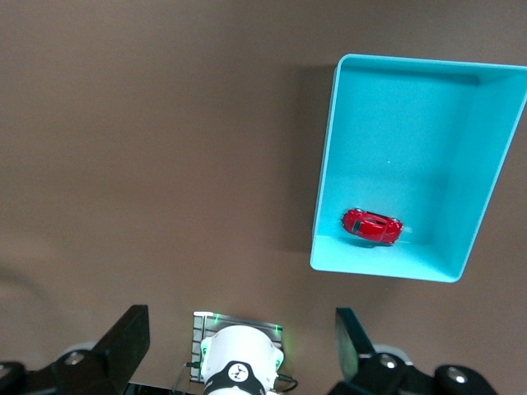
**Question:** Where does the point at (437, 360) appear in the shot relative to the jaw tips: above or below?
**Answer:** below

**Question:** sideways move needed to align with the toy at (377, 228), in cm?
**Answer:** right by 20.6 centimetres

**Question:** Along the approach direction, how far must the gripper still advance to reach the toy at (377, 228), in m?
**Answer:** 0.376 metres

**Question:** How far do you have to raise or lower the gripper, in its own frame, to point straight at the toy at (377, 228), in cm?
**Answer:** down by 3.5 centimetres

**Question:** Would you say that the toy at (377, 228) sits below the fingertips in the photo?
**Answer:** no

